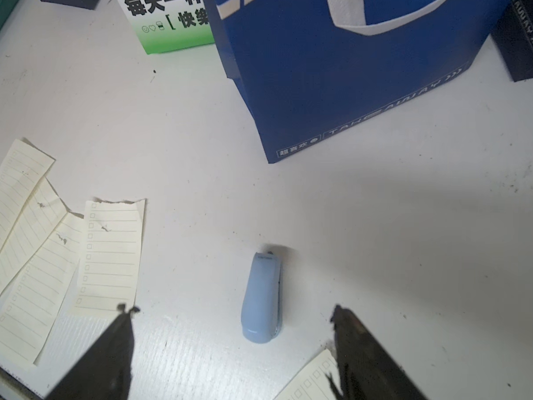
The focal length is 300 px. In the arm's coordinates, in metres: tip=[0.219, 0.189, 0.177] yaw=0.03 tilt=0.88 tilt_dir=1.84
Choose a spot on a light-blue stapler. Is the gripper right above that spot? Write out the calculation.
Light-blue stapler: at (261, 296)
Spot straight below the gripper: (286, 305)
Gap right in the picture ≈ -0.015 m
Gap up in the picture ≈ 0.006 m
Picture right, in the arm's axes = (cos(yaw), sin(yaw)) = (cos(0.03), sin(0.03)) = (1.000, 0.030)
Picture up, in the arm's axes = (-sin(yaw), cos(yaw)) = (-0.030, 1.000)
Move = gap right · picture right + gap up · picture up = -0.015 · (1.000, 0.030) + 0.006 · (-0.030, 1.000) = (-0.015, 0.006) m
Goal = tip + move = (0.219, 0.189) + (-0.015, 0.006) = (0.204, 0.195) m
Length of the move = √((-0.015)² + 0.006²) = 0.016 m
Lined up (within 0.02 m)? 0.016 < 0.02, so yes
